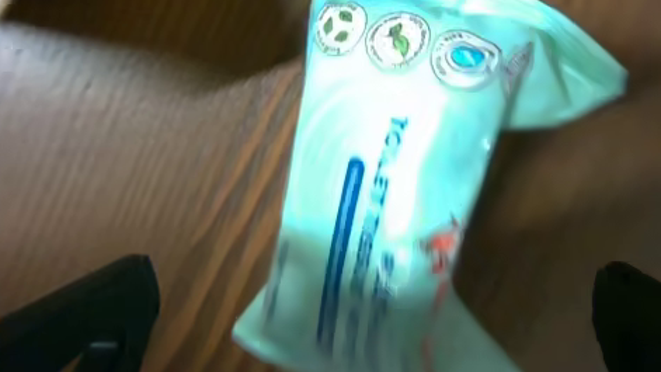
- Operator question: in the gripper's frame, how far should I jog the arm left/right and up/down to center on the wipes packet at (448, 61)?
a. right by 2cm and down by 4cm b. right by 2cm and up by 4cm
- b
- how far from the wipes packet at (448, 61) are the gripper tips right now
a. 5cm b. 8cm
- a
